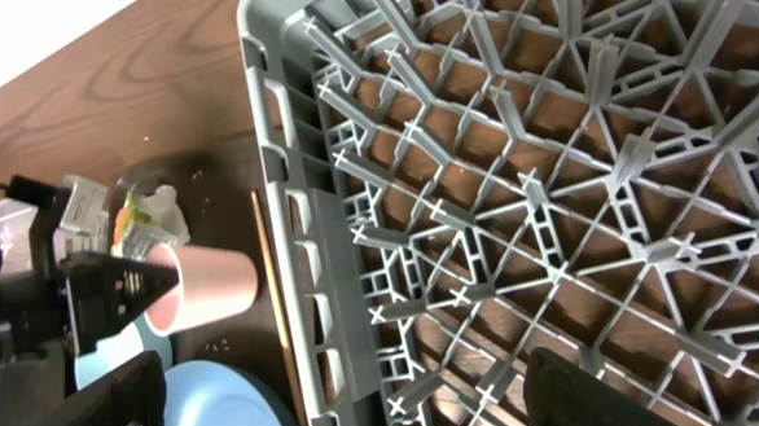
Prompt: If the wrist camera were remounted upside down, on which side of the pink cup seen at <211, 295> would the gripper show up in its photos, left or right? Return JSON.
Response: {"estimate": "left"}

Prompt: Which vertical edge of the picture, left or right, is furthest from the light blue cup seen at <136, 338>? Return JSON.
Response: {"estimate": "right"}

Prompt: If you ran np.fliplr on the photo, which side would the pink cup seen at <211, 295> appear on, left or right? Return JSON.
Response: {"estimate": "right"}

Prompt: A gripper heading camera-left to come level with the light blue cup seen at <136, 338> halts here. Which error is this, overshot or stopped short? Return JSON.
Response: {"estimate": "stopped short"}

